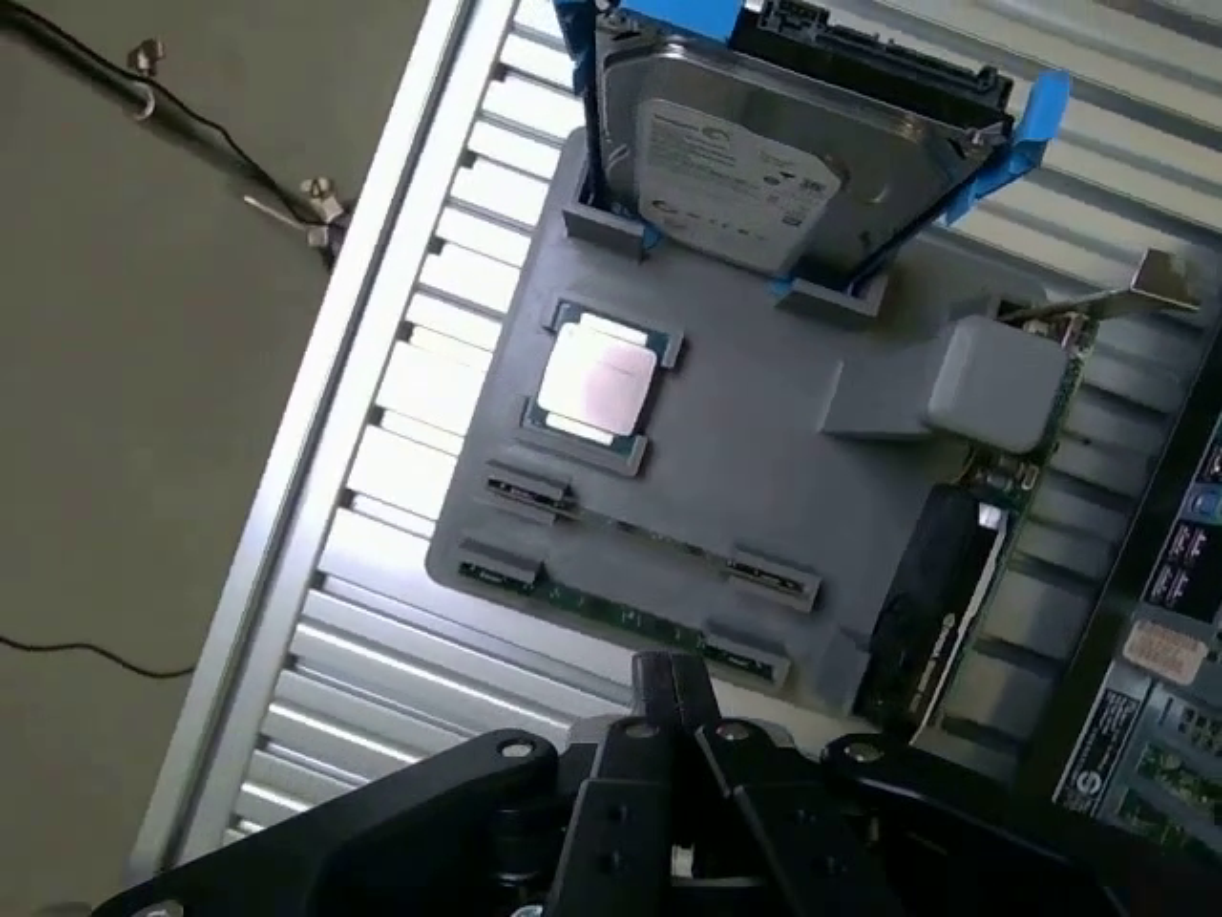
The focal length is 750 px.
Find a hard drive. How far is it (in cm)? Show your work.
Pixel: (791, 151)
Edge pixels: (598, 74), (951, 197)
Apparent size = sqrt((951 - 598)^2 + (197 - 74)^2) = 374 px
True size ≈ 9.9 cm
Distance from the camera = focal length * true size / apparent size = 750 * 9.9 / 374 = 19.9 cm
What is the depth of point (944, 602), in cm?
25.4
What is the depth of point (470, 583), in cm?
33.0
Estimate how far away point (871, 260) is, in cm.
26.2
